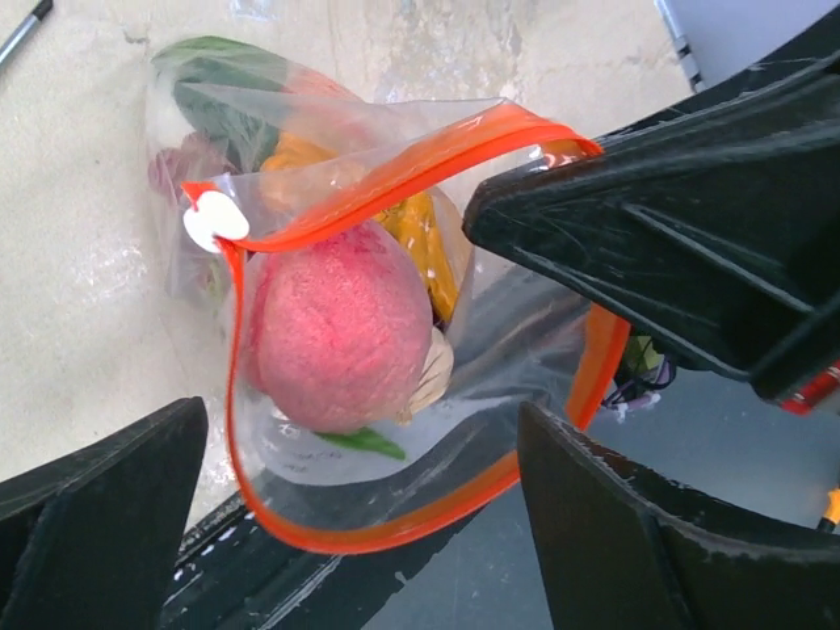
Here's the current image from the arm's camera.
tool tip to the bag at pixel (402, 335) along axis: 2.7 cm
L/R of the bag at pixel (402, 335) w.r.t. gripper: right
